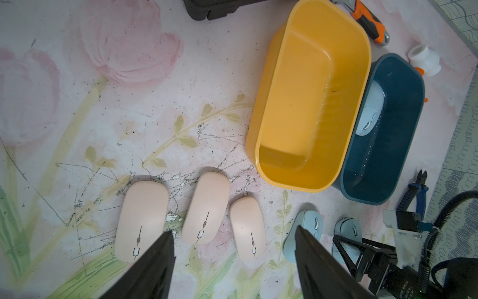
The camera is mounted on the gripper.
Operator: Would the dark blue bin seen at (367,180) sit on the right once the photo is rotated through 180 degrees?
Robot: No
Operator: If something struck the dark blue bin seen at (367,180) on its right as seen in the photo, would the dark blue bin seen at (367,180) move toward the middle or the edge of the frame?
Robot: The middle
